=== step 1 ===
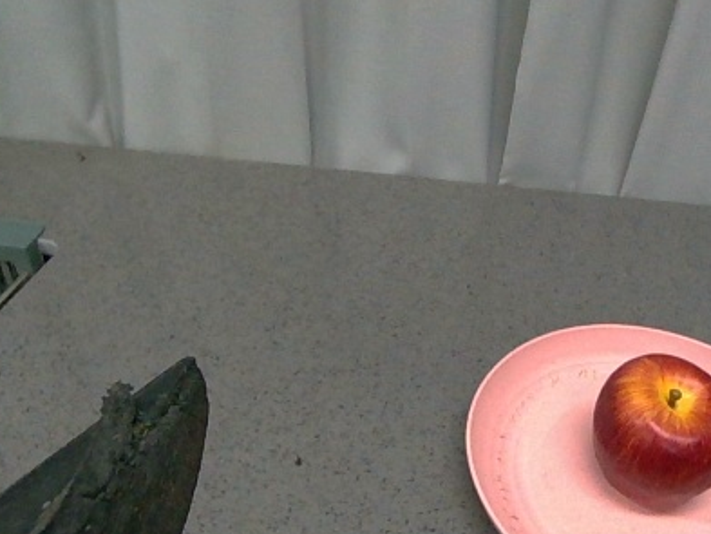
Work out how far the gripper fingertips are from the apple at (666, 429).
31.1 centimetres
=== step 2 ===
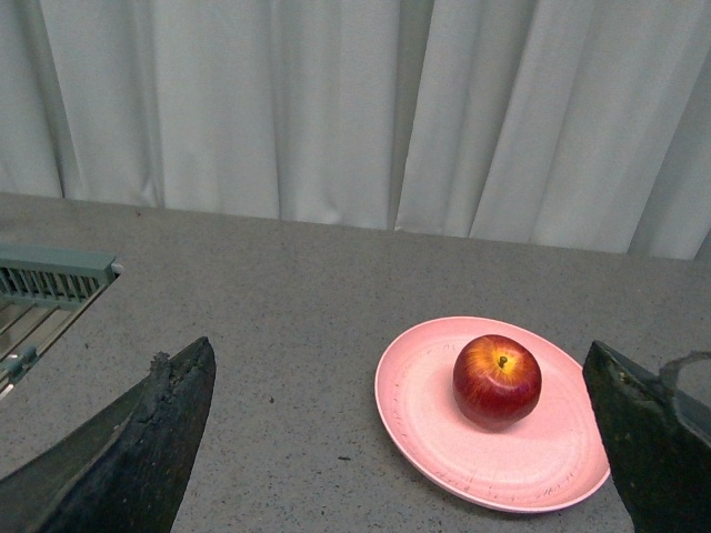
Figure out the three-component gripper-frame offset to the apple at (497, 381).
right by 11.3 centimetres; down by 20.4 centimetres; forward by 20.4 centimetres
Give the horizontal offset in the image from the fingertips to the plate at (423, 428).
right by 5.4 centimetres
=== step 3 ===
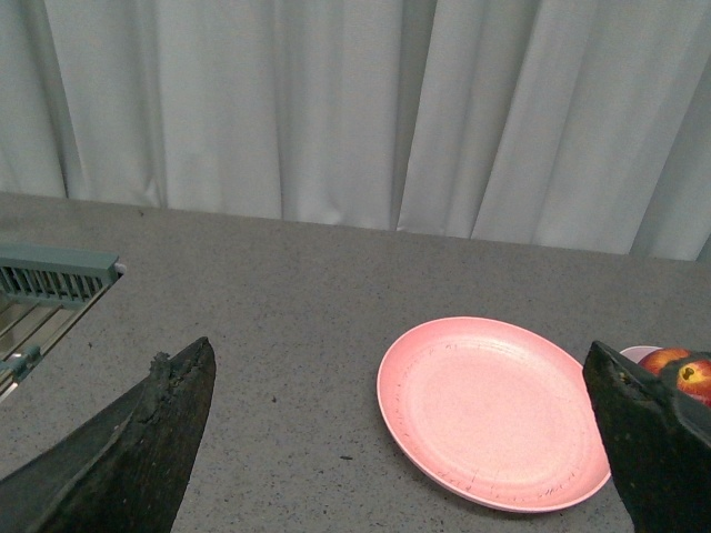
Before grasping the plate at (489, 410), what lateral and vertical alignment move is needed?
right by 12.3 centimetres; down by 26.9 centimetres
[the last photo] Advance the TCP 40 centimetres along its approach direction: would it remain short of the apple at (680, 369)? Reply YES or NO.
NO
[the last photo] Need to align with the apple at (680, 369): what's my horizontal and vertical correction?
right by 29.5 centimetres; down by 21.7 centimetres
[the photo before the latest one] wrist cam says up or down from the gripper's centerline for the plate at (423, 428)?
down
